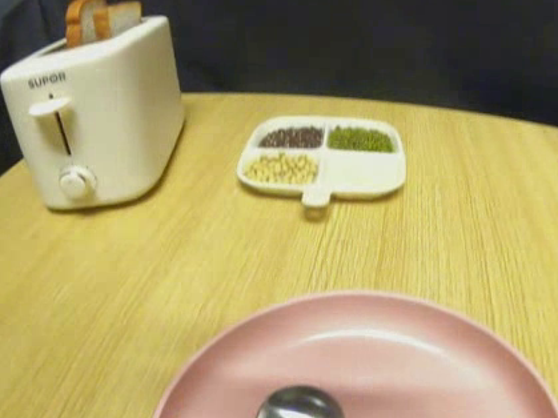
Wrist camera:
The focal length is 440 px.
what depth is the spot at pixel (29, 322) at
about 11.1 inches

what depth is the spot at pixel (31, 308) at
about 11.6 inches

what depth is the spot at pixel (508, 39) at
about 21.3 inches

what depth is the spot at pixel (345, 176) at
about 15.9 inches

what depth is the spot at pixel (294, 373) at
about 9.0 inches

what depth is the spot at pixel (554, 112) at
about 23.0 inches

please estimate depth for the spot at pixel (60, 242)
about 14.3 inches

